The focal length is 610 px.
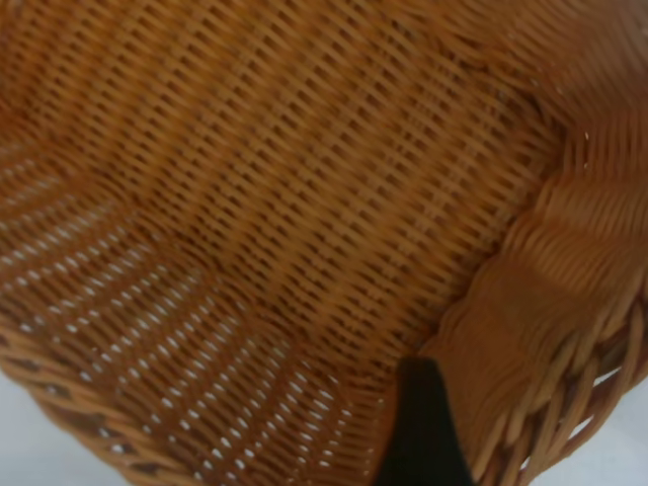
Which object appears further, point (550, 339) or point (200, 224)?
point (200, 224)

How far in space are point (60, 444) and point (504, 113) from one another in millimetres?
243

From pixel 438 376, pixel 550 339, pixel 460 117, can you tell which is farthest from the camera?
pixel 460 117

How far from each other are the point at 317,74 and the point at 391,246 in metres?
0.071

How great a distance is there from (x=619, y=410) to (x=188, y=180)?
0.188 meters

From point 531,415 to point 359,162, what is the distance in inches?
4.63

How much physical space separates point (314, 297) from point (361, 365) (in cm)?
3.2

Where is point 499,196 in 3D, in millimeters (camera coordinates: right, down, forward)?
(66, -19, 225)

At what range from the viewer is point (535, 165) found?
8.73 inches

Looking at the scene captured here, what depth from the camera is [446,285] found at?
233 millimetres

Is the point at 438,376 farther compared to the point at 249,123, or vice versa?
the point at 249,123

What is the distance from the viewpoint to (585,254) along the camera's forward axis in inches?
6.93

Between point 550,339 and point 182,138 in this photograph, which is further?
point 182,138

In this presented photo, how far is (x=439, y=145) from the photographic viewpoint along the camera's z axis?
227 millimetres

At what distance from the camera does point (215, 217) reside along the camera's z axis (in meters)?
0.250

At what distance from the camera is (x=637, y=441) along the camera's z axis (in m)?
0.231

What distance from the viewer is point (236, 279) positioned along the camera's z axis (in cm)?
24.9

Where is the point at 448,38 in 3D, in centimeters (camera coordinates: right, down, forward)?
(4.5, -7.3, 21.8)

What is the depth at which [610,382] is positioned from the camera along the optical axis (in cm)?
14.4

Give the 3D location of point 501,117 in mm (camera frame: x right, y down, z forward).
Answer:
(66, -47, 222)

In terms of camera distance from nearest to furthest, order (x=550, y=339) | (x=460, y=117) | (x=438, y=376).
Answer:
(x=438, y=376) < (x=550, y=339) < (x=460, y=117)

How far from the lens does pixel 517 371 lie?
164mm

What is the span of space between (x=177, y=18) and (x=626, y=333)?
0.632 ft
